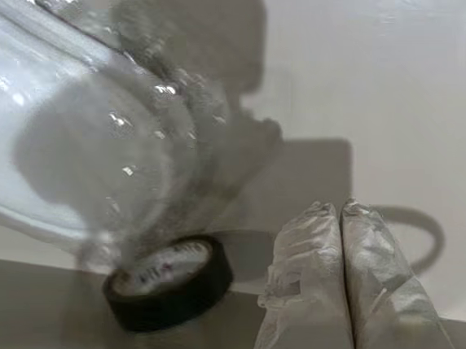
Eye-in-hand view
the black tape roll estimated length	56 mm
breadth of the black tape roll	36 mm
